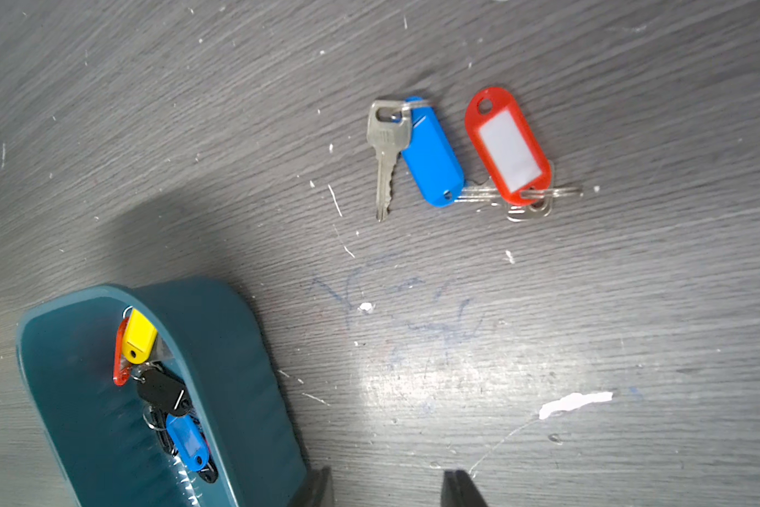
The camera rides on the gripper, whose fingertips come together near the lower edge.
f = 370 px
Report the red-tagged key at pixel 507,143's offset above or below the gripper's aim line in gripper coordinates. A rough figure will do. 6 centimetres up
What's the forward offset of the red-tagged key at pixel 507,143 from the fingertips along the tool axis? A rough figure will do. 10 centimetres
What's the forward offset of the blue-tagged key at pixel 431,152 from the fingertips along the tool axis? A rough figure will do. 11 centimetres
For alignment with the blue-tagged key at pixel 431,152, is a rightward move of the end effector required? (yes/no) Yes
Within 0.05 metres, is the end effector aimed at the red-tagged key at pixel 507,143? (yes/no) No
